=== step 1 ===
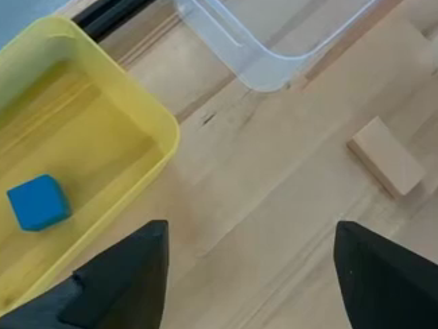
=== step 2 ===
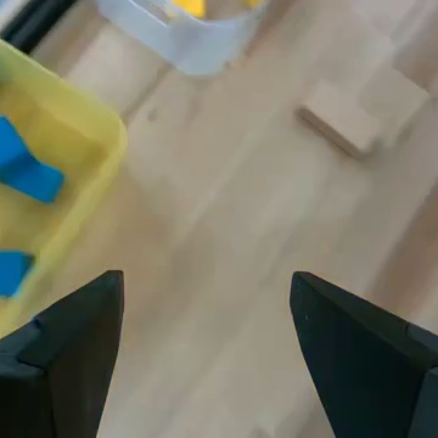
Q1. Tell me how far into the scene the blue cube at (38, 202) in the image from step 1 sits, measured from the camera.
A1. Roughly 29.3 centimeters.

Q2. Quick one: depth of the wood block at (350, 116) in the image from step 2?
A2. Roughly 30.2 centimeters.

